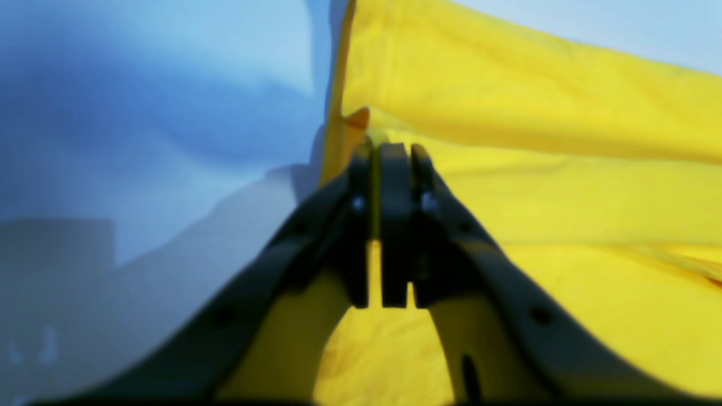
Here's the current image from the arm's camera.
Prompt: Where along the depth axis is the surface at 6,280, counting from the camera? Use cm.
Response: The camera is 15.7 centimeters from the surface at 6,280.

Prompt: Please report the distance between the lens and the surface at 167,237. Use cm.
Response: I'd estimate 16.4 centimeters.

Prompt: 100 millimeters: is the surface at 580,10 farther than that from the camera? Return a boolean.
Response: true

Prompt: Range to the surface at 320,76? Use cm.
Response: The surface at 320,76 sits about 17.0 centimeters away.

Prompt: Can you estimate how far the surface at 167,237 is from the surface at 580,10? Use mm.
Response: ~237 millimeters

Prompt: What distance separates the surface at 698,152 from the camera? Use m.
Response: 0.227 meters or so.

